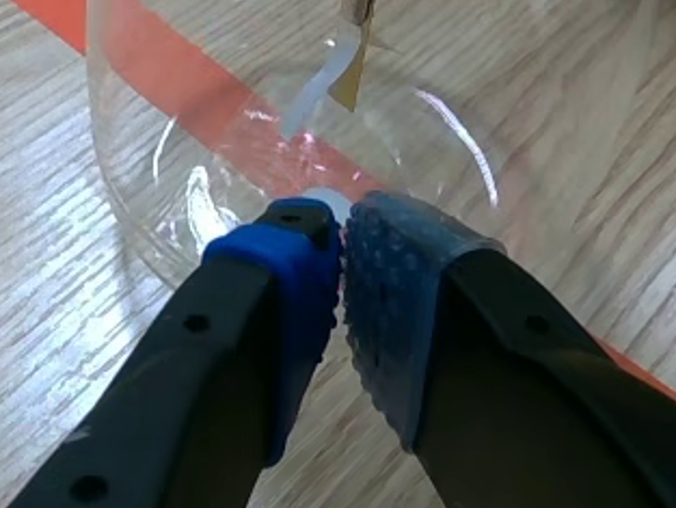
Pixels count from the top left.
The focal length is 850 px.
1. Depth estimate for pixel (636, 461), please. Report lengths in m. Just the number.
0.072
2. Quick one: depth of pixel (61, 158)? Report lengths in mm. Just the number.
183
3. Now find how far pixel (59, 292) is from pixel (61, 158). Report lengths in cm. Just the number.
3.5
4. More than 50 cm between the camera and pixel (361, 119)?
No
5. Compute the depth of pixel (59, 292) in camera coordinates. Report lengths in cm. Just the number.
16.5
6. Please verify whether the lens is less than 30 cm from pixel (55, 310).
Yes
